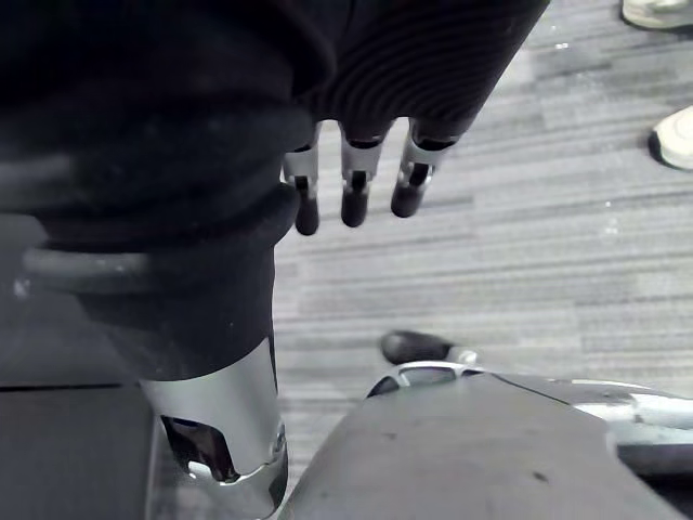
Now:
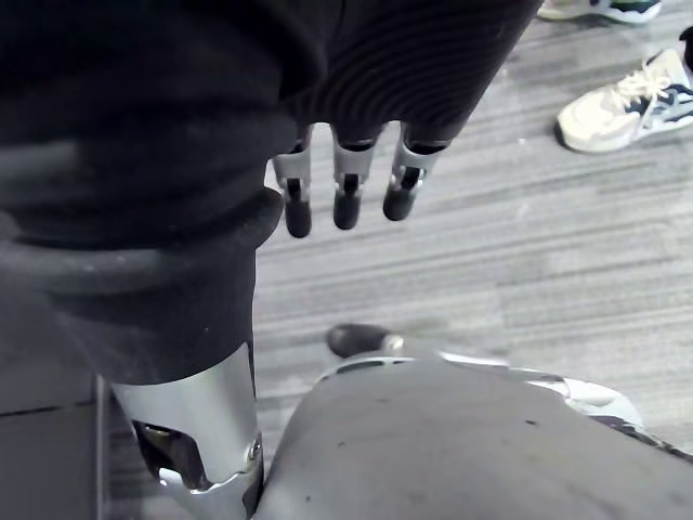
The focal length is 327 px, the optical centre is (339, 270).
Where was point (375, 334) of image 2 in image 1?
[434, 344]
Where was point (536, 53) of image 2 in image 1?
[629, 62]
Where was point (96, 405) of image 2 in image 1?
hidden
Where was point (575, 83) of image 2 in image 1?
[672, 96]
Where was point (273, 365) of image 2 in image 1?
[321, 366]
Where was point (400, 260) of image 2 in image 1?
[466, 268]
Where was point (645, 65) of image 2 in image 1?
out of view
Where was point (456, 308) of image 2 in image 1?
[527, 325]
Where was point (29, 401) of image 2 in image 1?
[96, 376]
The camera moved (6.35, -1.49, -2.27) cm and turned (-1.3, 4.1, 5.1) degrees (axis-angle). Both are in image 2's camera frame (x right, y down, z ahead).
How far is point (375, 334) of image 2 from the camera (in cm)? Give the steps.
In image 1: (434, 344)
Lens distortion: small
With the camera's turn undone = (434, 344) rotated by (1.3, -4.1, -5.1) degrees = (414, 327)
Disparity in x = 414 − 375 = 39 px
Pixels from centre = 414 − 339 = 75 px
Depth = (focal length × move right − pixels from centre × move ahead) ÷ disparity = (327 × 6.35 − 75 × (-2.27)) ÷ 39 = (2076.45 − (-170.25)) ÷ 39 = 2246.7 ÷ 39 = 57.6 cm
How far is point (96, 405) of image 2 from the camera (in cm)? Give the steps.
In image 1: hidden, so can't triangulate
Depth by eye ≈ 39.8 cm
